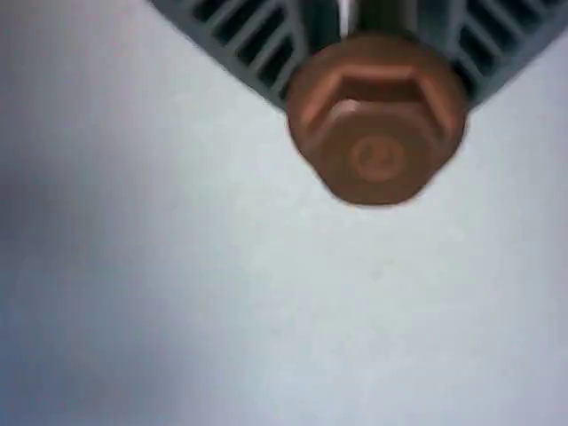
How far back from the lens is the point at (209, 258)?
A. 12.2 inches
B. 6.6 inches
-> A.
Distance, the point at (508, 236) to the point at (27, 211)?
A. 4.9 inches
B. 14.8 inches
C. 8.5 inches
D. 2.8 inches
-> B.
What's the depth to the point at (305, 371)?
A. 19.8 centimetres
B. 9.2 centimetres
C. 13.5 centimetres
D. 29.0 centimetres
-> D.
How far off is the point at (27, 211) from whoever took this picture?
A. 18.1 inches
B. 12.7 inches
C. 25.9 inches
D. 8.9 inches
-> B.
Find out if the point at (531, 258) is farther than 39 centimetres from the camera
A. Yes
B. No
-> B.
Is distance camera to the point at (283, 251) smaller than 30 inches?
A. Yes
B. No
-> A.
